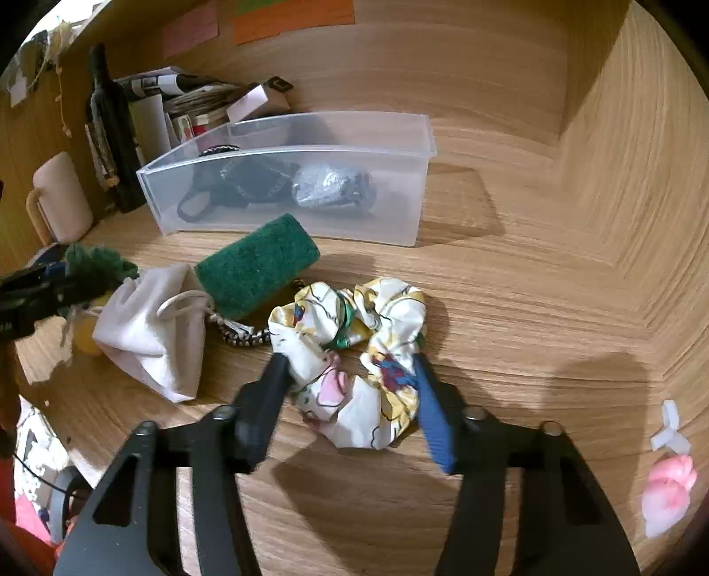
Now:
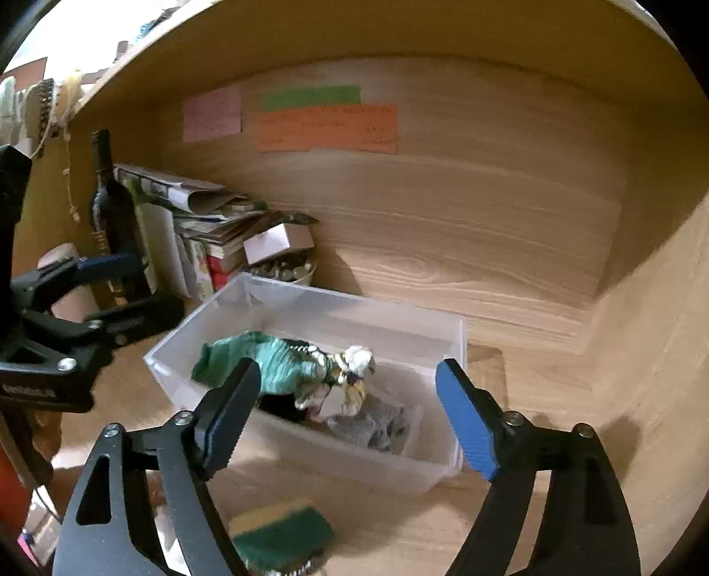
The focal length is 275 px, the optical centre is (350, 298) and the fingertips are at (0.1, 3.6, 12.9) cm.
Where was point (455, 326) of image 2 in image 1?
[420, 126]
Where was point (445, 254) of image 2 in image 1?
[407, 97]
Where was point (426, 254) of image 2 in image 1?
[391, 98]
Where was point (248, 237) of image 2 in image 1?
[230, 104]
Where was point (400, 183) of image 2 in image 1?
[361, 45]
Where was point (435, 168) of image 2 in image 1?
[389, 30]
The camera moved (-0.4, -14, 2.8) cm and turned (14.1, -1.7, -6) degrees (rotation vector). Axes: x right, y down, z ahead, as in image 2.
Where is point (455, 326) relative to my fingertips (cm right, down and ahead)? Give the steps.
Same point in image 1: (420, 126)
Lens distortion: too large to triangulate
Estimated depth ≈ 25.4 cm
Right of the camera ≈ 10.2 cm
Down from the camera ≈ 2.8 cm
From the fingertips = (right, down, depth) - fingertips = (10.2, 2.8, 25.4) - (0.1, 3.6, 12.9) = (10.1, -0.8, 12.5) cm
Between the fingers? no
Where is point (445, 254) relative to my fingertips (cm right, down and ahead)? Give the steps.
Same point in image 1: (407, 97)
Lens distortion: too large to triangulate
Estimated depth ≈ 34.3 cm
Right of the camera ≈ 12.4 cm
Down from the camera ≈ -5.7 cm
From the fingertips = (right, down, depth) - fingertips = (12.4, -5.7, 34.3) - (0.1, 3.6, 12.9) = (12.3, -9.3, 21.4) cm
Between the fingers? no
